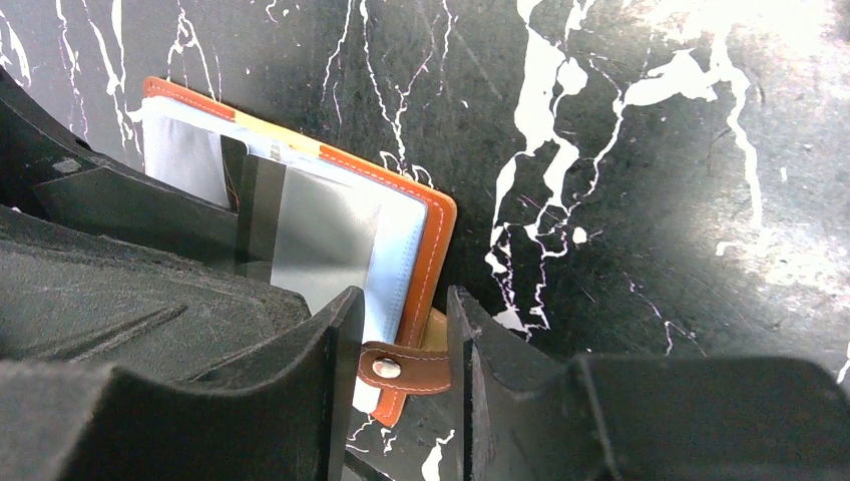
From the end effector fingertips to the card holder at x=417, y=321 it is 13 millimetres.
